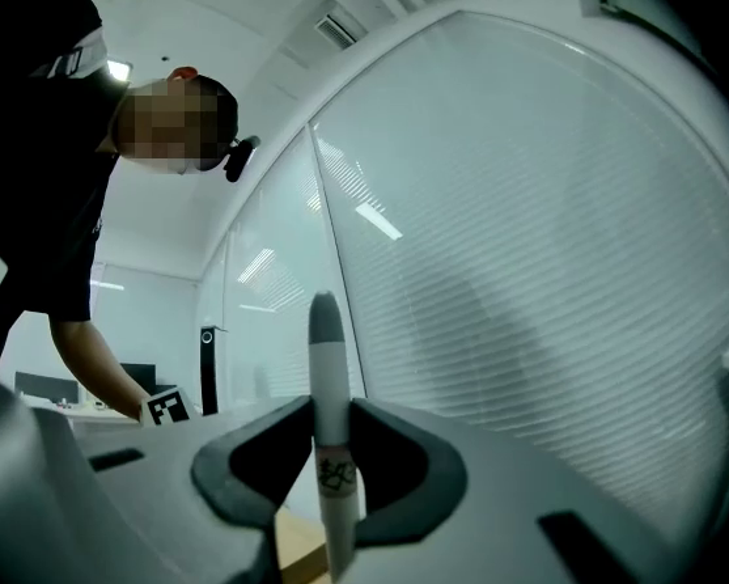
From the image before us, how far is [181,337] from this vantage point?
171.0 centimetres

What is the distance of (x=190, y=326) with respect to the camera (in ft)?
5.995

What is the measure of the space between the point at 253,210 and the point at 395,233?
1.183 m

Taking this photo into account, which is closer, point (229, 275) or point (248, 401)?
point (248, 401)

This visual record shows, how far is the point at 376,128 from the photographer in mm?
643

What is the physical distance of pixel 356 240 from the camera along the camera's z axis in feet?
1.997

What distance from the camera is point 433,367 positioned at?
0.413 metres

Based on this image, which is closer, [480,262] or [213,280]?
[480,262]

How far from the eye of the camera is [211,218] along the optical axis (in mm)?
1622

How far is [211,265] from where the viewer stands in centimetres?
173.9

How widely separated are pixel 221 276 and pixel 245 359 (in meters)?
0.881

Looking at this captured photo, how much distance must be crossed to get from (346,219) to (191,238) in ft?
6.851

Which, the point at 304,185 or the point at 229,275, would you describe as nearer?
the point at 304,185

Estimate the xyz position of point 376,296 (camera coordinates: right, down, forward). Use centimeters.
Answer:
(3.2, 1.2, 53.2)

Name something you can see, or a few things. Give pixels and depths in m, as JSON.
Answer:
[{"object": "thin broom handle", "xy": [326, 414], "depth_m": 0.091}]

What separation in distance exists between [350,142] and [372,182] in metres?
0.297

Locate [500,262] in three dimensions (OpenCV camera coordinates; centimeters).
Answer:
(27.9, -6.2, 37.2)

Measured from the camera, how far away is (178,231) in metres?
1.510
